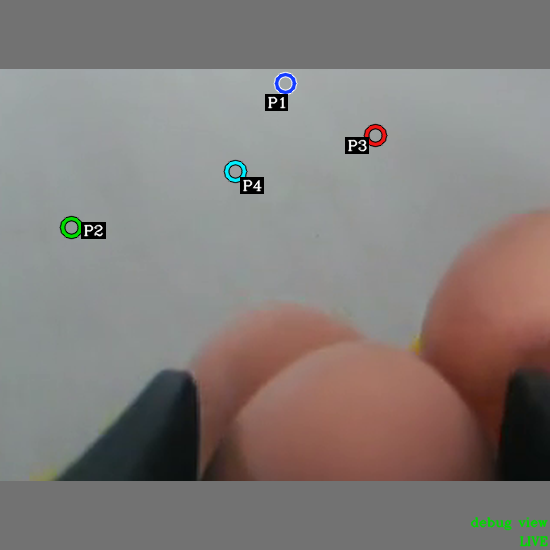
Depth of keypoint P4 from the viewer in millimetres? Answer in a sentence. The z-distance from the camera to keypoint P4 is 337 mm.
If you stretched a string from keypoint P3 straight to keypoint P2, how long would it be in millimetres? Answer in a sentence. Measured point to point, keypoint P3 and keypoint P2 are 122 mm apart.
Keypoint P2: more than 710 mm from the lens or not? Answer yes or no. No
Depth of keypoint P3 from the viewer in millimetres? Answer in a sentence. Along the camera's viewing axis, keypoint P3 is 338 mm out.
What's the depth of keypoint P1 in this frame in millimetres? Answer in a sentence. The camera sees keypoint P1 at a depth of 393 mm.
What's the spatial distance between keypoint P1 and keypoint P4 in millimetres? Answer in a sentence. Taking depth into account, keypoint P1 and keypoint P4 are 77 mm apart.
